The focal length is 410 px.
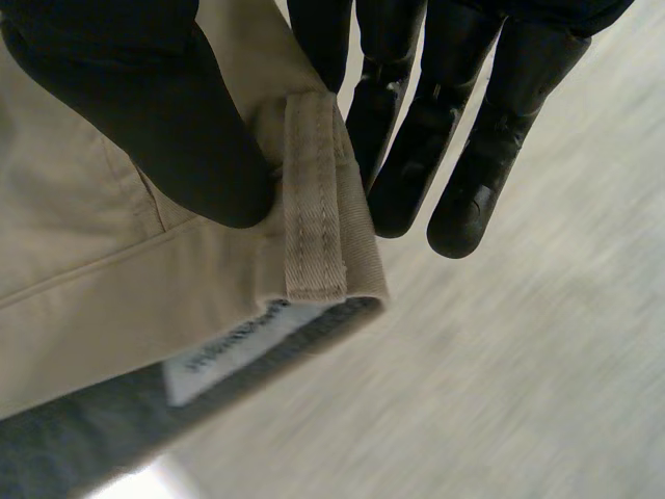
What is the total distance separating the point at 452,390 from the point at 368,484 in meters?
0.162

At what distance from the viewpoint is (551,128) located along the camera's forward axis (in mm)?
609

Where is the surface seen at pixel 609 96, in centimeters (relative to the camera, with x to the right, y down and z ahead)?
(42.0, -22.5, 60.7)

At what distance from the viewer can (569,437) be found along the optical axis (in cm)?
49.9

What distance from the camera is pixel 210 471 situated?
1.822 feet

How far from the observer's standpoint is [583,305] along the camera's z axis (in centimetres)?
53.7

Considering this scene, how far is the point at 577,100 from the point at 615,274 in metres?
0.270

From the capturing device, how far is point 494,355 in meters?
0.539

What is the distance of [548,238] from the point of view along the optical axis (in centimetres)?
56.7

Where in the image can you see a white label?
(234, 349)

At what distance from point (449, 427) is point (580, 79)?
0.550 metres

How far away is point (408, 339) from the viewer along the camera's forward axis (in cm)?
56.3

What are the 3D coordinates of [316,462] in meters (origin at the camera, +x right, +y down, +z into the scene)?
(-0.016, 0.286, 0.538)

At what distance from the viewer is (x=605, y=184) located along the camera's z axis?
573 millimetres

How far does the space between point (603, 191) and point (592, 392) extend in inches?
10.76
